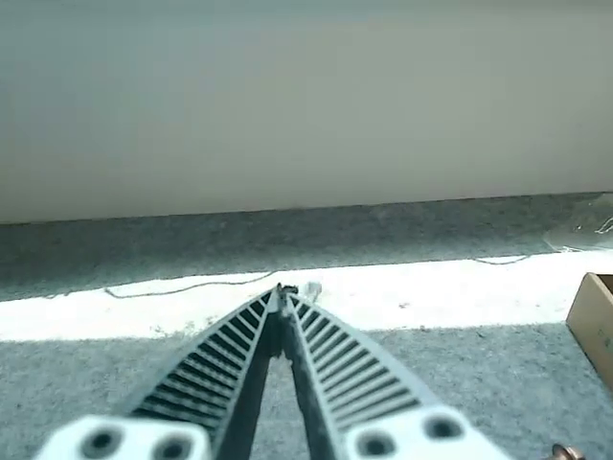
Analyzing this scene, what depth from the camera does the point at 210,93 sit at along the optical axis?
437 mm

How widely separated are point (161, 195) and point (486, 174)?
37.4cm

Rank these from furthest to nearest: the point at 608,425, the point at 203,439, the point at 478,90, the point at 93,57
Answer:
the point at 478,90
the point at 93,57
the point at 608,425
the point at 203,439

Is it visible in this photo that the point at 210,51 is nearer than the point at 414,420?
No

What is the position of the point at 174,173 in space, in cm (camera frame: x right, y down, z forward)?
(-14.5, -6.0, 47.6)

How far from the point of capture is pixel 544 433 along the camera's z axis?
0.261 metres

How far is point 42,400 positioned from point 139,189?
0.815 ft

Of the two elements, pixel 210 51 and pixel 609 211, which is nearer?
pixel 210 51

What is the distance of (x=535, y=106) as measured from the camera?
0.469 metres

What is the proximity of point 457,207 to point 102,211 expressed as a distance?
15.94 inches

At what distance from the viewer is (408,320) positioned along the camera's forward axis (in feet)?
1.134

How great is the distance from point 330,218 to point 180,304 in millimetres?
194

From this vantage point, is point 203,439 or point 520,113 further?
point 520,113

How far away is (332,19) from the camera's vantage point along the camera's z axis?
0.412 metres

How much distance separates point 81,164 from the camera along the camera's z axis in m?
0.463

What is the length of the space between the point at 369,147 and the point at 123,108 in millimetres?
260

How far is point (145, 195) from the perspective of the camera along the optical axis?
486 mm

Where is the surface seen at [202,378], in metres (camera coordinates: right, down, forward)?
(-0.022, 0.032, 0.094)

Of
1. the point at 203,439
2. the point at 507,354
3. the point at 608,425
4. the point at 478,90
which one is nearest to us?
the point at 203,439

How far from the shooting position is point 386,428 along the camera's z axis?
0.248 feet

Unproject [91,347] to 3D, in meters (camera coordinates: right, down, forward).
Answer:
(-0.164, 0.091, 0.331)

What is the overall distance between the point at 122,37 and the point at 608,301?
45.1 cm

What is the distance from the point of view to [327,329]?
11.1 cm
